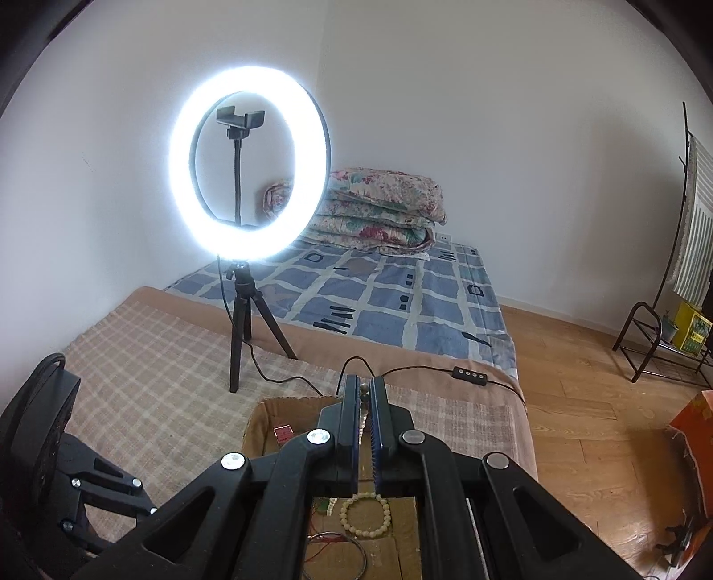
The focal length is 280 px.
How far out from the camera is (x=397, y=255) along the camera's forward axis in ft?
3.50

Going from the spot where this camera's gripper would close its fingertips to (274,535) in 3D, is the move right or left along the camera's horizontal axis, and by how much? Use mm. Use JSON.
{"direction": "left", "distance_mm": 18}

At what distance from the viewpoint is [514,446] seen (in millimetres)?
327

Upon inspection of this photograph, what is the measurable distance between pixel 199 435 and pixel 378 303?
1.755 feet

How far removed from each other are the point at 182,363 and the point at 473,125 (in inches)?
61.51

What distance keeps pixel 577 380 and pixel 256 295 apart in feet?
4.32

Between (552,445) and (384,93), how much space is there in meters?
1.76

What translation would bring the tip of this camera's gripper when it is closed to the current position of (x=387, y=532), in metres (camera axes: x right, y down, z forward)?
(0.031, 0.206, 0.097)

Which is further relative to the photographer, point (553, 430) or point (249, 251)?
point (553, 430)

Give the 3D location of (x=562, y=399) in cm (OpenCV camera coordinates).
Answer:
(81.7, 35.7, 83.0)

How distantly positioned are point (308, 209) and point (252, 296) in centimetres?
18.4

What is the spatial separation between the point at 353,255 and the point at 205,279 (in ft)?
1.79

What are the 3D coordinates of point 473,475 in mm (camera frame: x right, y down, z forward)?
(33, 47, 63)

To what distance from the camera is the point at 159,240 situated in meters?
0.65

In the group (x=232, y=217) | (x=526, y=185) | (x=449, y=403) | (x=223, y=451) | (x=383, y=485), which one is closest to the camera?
(x=383, y=485)

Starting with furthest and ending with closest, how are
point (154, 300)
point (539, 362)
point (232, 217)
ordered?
1. point (539, 362)
2. point (232, 217)
3. point (154, 300)

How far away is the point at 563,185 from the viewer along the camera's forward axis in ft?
3.50

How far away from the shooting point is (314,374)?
45.2 cm

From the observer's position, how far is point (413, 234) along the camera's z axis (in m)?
1.02

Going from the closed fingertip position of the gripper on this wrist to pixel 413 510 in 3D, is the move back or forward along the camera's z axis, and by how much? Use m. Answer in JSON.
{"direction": "forward", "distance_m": 0.082}

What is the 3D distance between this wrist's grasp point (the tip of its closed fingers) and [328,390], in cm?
31.1

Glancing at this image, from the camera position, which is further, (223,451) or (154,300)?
(154,300)

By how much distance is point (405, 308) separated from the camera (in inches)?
28.31

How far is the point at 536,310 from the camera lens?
4.766 ft

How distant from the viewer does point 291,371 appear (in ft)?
1.48

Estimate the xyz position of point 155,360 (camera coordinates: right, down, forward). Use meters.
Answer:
(-0.391, 0.096, 0.418)

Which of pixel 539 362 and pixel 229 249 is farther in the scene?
pixel 539 362
